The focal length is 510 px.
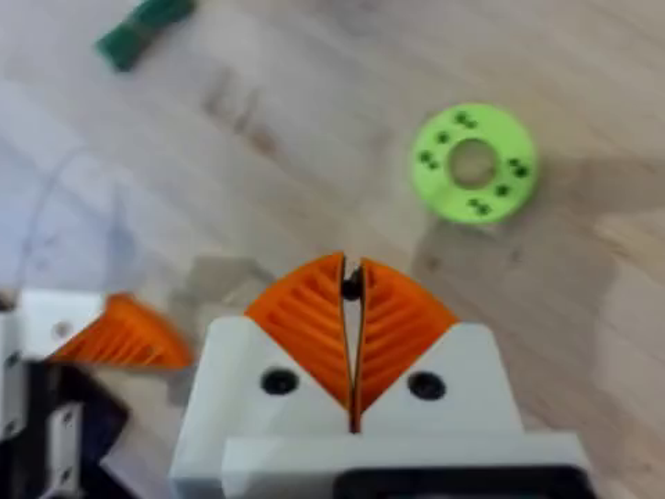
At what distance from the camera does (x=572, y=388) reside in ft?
1.27

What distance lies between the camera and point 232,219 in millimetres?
444

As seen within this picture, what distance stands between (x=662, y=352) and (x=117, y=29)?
1.614 ft

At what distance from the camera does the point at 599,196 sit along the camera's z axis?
1.202 ft

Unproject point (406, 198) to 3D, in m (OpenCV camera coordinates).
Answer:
(0.059, -0.040, 0.402)

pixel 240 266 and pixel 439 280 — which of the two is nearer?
pixel 439 280

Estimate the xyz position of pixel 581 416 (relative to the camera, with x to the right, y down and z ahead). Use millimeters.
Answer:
(191, 128, 388)

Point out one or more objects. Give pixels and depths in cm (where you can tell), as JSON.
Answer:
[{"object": "dark green vegetable", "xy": [144, 32], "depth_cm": 43.0}, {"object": "small dark screw", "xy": [351, 289]}]

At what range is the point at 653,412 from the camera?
0.37 metres

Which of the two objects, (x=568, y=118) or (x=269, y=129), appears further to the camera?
(x=269, y=129)

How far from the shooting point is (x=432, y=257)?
1.322 feet

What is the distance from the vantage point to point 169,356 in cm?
28.8

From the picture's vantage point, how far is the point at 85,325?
0.29 metres

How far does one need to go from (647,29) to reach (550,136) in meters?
0.09

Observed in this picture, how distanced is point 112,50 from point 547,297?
1.330 ft

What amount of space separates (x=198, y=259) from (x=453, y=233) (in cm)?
22.4

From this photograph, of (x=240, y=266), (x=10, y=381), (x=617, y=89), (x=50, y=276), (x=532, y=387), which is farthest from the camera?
(x=50, y=276)

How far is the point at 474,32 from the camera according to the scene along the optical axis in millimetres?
374
